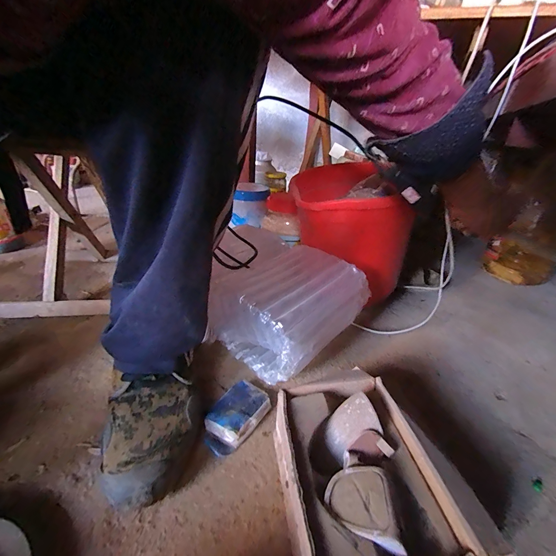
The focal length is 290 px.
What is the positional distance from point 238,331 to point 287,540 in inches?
10.91

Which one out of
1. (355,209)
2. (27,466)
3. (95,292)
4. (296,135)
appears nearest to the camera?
(27,466)

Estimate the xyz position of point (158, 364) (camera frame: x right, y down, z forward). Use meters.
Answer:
(-0.149, 0.108, 0.354)

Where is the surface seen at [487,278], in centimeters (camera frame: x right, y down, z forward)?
(61.3, 0.1, 83.5)

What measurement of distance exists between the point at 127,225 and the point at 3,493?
309mm

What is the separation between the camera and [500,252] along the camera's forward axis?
0.819 metres

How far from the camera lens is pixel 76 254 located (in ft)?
2.355

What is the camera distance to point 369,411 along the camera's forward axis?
1.045 feet

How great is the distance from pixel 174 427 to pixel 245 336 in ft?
0.590

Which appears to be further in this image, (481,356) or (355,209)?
(481,356)

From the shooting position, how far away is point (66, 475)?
12.81 inches

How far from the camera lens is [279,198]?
73.5cm

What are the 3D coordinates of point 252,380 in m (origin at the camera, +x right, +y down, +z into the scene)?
(-0.041, 0.164, 0.457)

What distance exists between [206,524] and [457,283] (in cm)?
80.0

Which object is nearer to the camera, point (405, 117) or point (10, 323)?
point (405, 117)

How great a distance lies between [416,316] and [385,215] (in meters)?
0.293

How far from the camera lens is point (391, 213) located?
48.2 cm

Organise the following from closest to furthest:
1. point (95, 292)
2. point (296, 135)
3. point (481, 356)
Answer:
point (481, 356)
point (95, 292)
point (296, 135)

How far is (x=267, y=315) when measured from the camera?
395mm

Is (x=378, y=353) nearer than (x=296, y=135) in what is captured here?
Yes

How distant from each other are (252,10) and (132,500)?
0.403 metres

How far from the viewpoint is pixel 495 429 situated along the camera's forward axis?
1.384 feet

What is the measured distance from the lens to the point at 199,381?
434 millimetres
